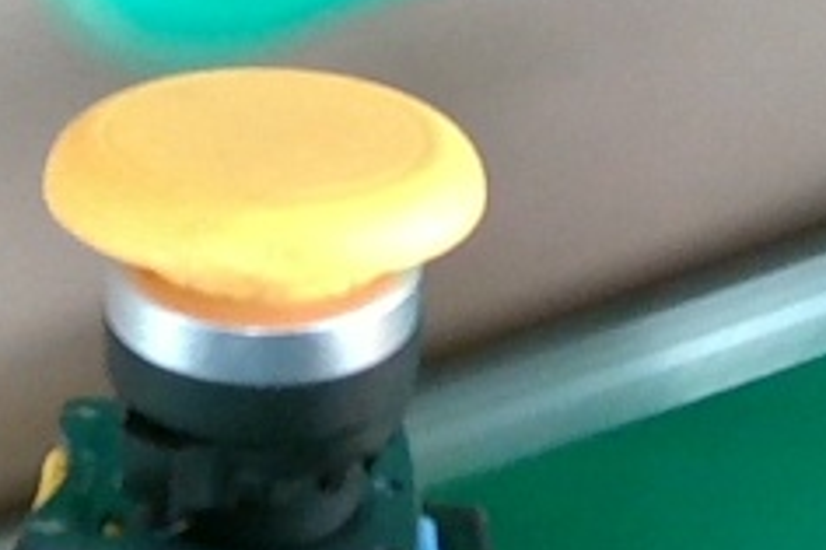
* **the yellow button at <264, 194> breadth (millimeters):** 42
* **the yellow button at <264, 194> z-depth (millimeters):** 129
